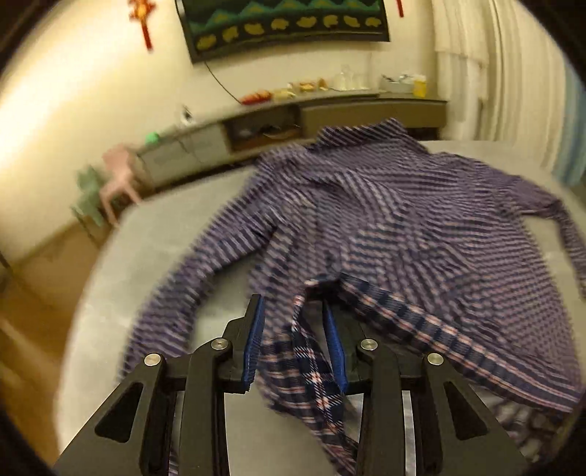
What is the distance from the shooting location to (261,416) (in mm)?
144

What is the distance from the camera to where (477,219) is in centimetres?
23.6

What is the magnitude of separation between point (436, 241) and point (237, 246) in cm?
23.3

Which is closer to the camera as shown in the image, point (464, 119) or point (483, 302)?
point (483, 302)

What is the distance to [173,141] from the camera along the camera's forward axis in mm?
1208

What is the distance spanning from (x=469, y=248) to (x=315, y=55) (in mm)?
1675

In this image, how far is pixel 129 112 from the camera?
45.64 inches

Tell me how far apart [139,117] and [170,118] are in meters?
0.264

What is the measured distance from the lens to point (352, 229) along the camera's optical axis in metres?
0.254

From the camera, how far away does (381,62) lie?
126.6 centimetres

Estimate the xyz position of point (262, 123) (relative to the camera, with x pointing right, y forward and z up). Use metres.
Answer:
(-0.203, 1.403, 0.820)

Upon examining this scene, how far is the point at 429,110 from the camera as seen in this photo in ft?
4.164

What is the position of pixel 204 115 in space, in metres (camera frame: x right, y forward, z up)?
(-0.628, 1.368, 0.921)

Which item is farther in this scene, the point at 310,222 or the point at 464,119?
the point at 464,119

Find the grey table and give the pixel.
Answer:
(176, 256)

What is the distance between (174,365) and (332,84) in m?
1.833

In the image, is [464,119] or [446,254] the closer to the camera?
[446,254]

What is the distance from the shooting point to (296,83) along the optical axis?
1.345m
